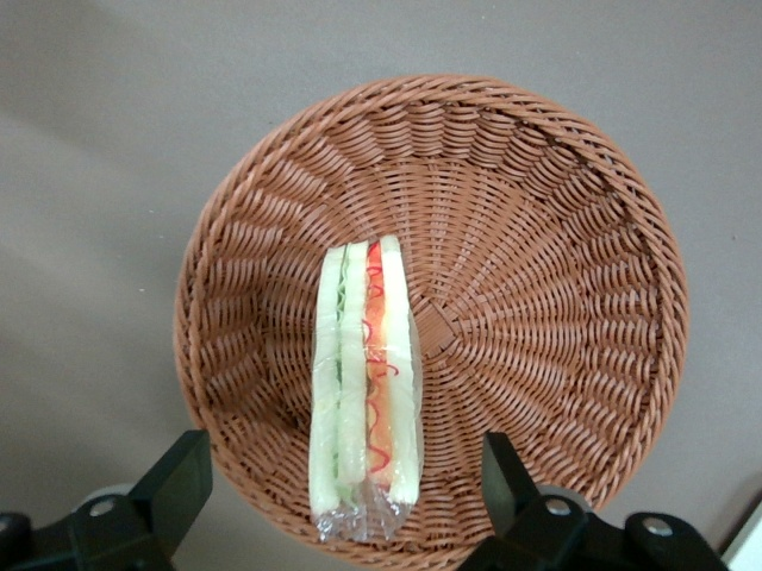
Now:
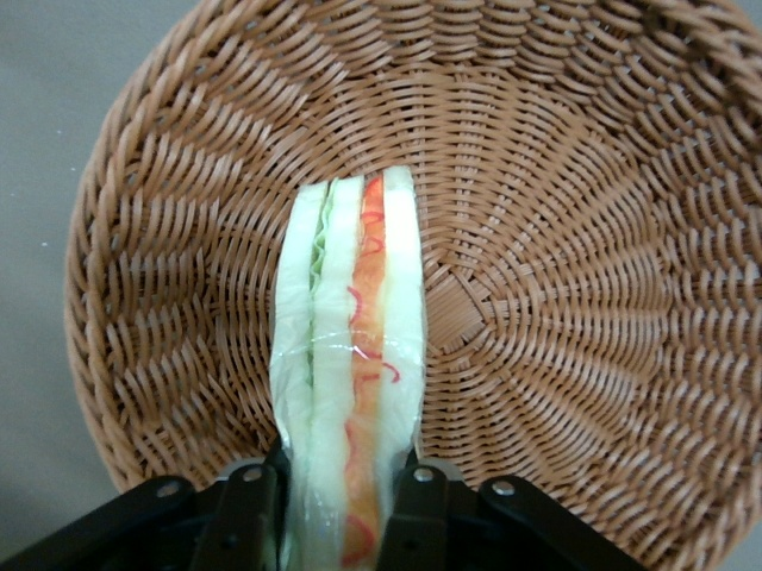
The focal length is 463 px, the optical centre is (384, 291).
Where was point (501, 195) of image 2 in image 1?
[463, 248]
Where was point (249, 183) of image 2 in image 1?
[287, 244]
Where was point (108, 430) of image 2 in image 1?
[204, 417]
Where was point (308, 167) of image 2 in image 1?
[329, 232]
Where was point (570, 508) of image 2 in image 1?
[523, 464]
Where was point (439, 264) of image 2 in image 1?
[422, 297]
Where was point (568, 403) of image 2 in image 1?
[517, 390]
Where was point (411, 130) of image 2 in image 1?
[399, 205]
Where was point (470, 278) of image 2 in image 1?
[443, 306]
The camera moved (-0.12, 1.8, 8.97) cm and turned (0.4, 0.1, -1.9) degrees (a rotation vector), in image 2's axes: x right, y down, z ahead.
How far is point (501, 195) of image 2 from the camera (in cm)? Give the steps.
Match in image 1: (463, 248)
Lens distortion: small
Without the rotation = (463, 248) rotated by (-0.4, -0.1, 1.9) degrees = (463, 254)
Shift in y = 254 - 195 = 59 px
Pixels from centre = 254 - 291 = -37 px
Depth = (focal length · move down - pixels from centre · move ahead) / shift = (463 · 1.8 - (-37) · 8.97) / 59 = (833.4 - (-331.89)) / 59 = 1165.29 / 59 = 19.8 cm
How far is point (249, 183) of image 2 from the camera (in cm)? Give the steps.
Match in image 1: (287, 244)
Lens distortion: small
Without the rotation = (287, 244) rotated by (-0.4, -0.1, 1.9) degrees = (288, 244)
Shift in y = 244 - 183 = 61 px
Pixels from centre = 244 - 291 = -47 px
Depth = (focal length · move down - pixels from centre · move ahead) / shift = (463 · 1.8 - (-47) · 8.97) / 61 = (833.4 - (-421.59)) / 61 = 1254.99 / 61 = 20.6 cm
